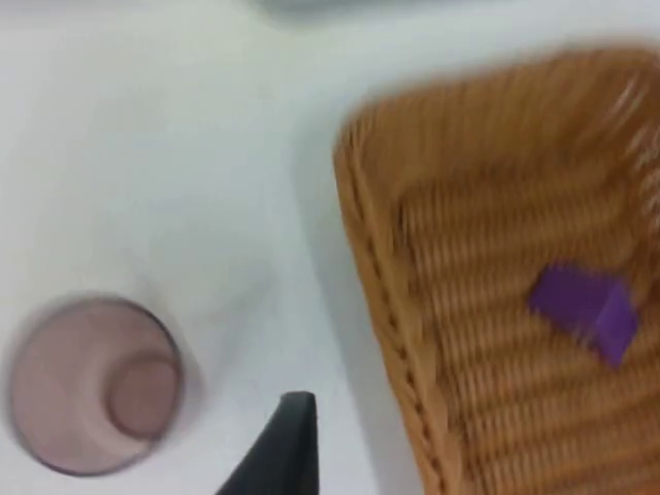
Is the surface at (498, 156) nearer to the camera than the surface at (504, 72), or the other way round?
surface at (504, 72)
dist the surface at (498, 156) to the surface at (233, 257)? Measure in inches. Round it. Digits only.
6
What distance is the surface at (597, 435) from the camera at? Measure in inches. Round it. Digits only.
14
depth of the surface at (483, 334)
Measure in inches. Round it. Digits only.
14
